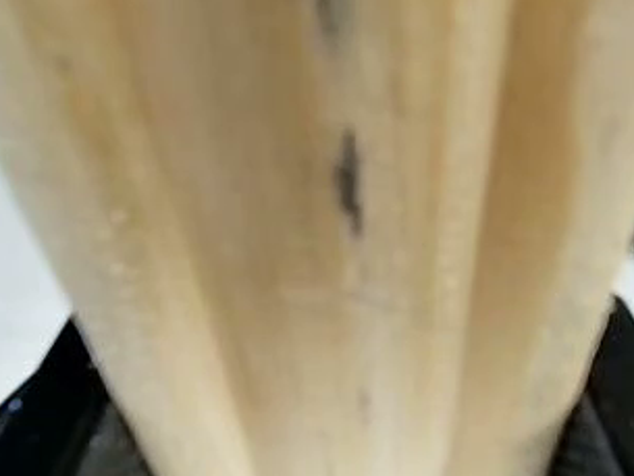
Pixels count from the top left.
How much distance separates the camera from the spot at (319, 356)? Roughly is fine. The depth is 57mm.
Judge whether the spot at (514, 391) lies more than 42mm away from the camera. yes
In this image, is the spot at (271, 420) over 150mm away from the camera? no
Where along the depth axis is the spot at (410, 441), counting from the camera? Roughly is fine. I'd estimate 62mm.
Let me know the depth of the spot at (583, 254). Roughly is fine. It's 52mm away.
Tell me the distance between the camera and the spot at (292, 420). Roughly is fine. It's about 61mm away.
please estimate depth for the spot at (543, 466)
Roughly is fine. Approximately 67mm.
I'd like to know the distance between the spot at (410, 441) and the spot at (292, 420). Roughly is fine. My estimate is 12mm.
